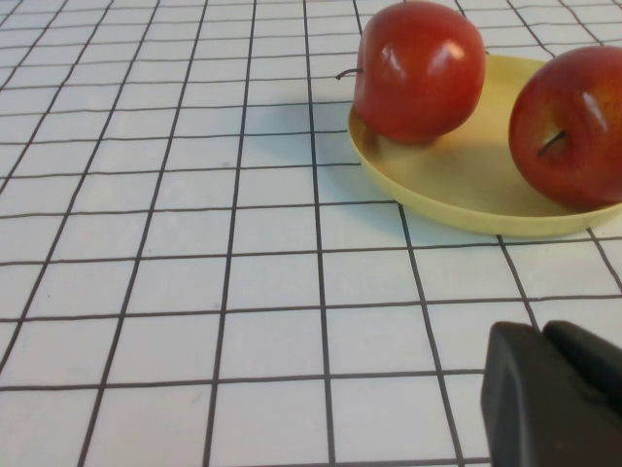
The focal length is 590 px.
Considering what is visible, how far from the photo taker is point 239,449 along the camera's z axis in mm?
231

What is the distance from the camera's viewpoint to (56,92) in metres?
0.454

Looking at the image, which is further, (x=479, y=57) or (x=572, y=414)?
(x=479, y=57)

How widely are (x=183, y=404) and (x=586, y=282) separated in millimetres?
199

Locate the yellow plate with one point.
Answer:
(457, 190)

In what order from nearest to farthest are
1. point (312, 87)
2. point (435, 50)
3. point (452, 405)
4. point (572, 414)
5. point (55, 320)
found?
point (572, 414) → point (452, 405) → point (55, 320) → point (435, 50) → point (312, 87)

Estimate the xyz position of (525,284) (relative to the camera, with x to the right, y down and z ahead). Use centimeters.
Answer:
(10.7, 1.9, 29.2)

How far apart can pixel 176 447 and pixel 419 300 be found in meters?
0.129

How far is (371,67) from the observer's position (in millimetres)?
343

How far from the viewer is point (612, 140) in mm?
273

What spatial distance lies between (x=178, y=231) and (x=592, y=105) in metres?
0.219

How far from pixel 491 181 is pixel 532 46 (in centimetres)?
20.1

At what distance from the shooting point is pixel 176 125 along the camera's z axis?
41.2cm

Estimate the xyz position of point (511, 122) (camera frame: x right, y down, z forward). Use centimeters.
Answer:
(11.1, -6.8, 32.4)

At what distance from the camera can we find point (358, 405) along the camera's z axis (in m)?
0.244

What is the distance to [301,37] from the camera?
51.5 cm

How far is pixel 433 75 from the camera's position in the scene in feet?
1.078

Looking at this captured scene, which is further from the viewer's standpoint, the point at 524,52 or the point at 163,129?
the point at 524,52
